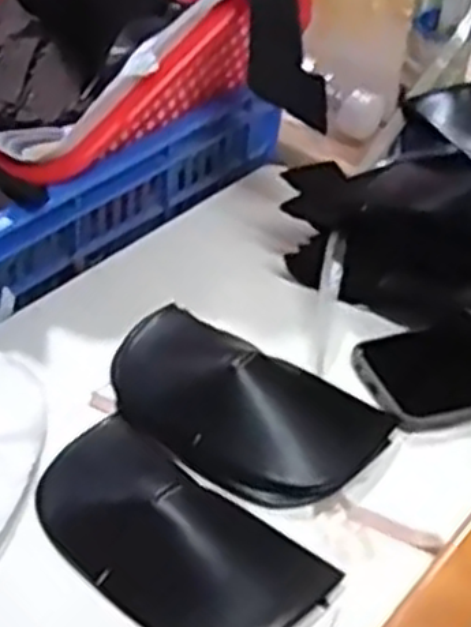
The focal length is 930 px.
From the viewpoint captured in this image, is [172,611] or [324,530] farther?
[324,530]

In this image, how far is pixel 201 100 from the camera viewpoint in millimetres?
716

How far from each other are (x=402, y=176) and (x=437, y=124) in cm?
3.9

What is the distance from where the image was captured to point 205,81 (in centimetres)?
70.6

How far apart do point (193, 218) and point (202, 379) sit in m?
0.22

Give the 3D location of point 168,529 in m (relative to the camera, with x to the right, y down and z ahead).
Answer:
(-0.034, 0.110, 0.466)

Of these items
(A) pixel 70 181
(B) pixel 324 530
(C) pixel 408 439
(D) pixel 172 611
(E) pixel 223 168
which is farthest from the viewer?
(E) pixel 223 168

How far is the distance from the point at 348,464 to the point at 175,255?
0.22 metres

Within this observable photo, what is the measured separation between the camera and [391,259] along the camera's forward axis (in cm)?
62.0

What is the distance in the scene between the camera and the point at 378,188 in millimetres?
630

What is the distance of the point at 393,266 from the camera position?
619 mm

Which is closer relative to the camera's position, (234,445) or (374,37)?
(234,445)

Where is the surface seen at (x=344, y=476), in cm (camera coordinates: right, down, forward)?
(5.9, 9.0, 52.2)

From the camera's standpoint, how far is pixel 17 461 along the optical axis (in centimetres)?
51.1

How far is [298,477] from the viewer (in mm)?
514

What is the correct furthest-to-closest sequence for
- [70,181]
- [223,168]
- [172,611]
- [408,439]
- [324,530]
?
[223,168] > [70,181] > [408,439] > [324,530] > [172,611]

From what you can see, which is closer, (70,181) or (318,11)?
(70,181)

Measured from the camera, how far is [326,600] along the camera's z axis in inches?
18.27

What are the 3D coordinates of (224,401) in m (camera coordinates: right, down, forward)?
(-0.007, 0.050, 0.523)

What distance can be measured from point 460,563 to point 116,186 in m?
0.35

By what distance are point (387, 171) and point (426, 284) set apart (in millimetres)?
87

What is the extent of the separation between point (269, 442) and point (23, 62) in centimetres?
40.6

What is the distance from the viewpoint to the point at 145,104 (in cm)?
64.6
